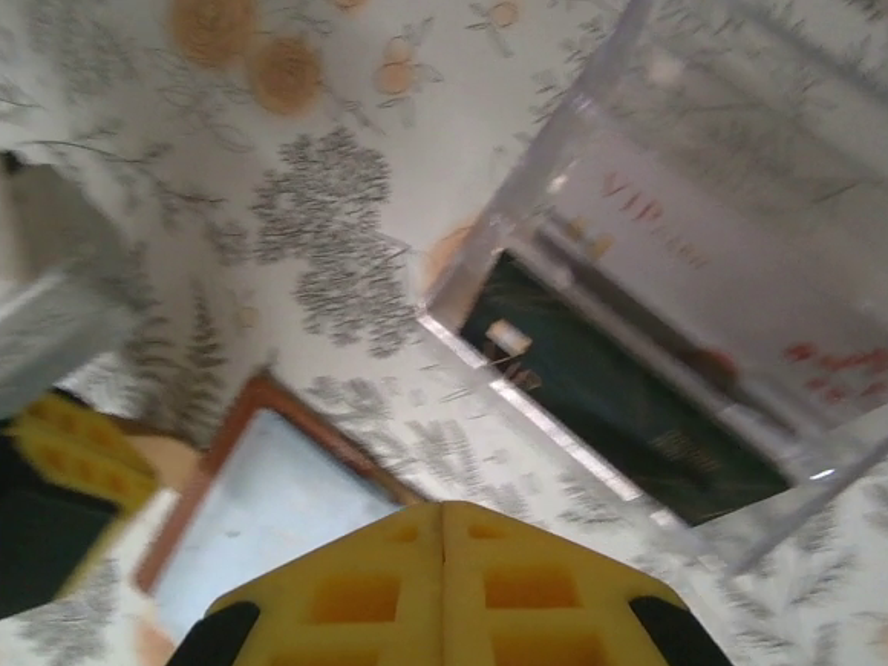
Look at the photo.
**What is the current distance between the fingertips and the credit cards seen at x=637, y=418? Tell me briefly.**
Approximately 0.084 m.

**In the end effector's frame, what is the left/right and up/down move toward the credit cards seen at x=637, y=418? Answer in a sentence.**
Move 0.053 m to the right and 0.023 m down.

